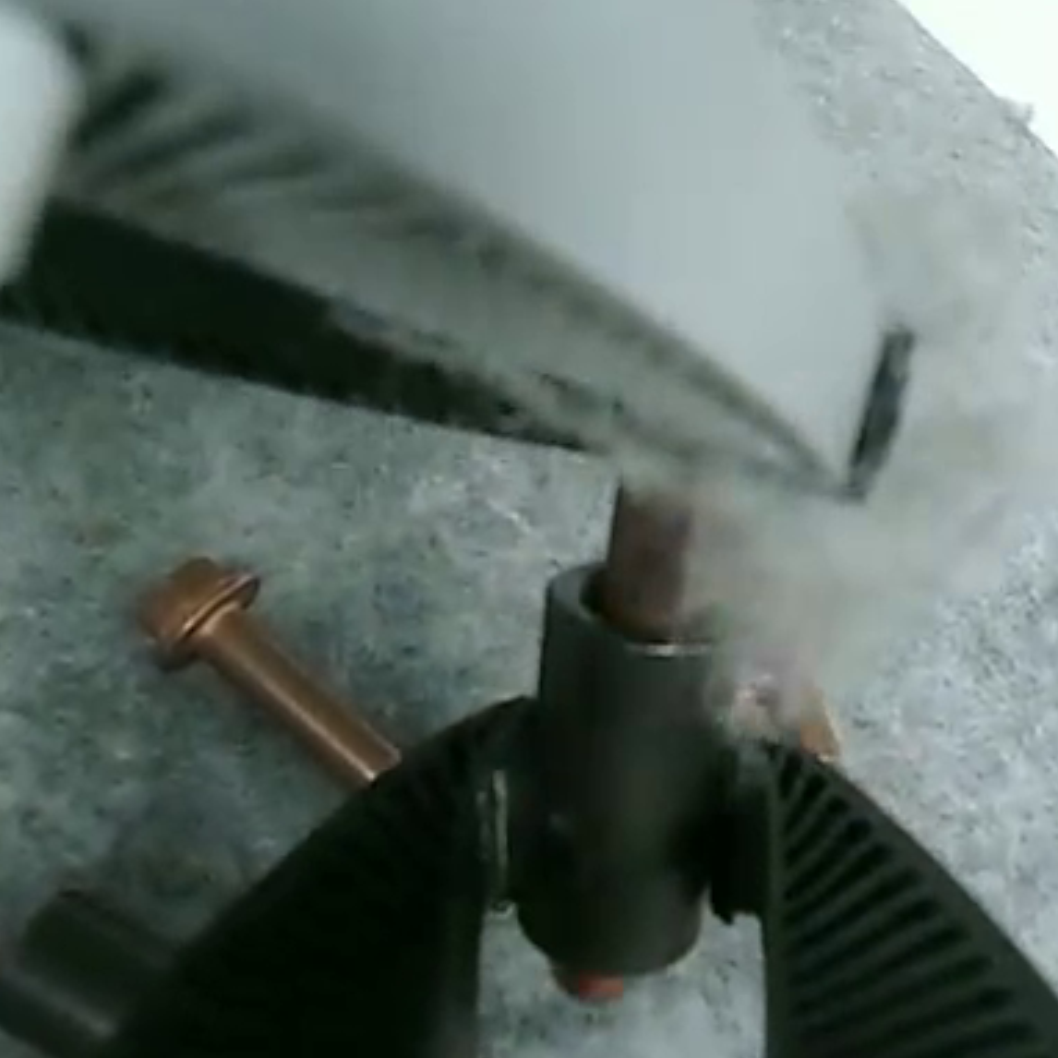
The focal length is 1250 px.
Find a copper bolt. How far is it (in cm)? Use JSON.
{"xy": [198, 616], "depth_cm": 18.8}
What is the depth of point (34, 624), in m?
0.19
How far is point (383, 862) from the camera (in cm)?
10.1
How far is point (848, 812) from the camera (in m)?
0.11
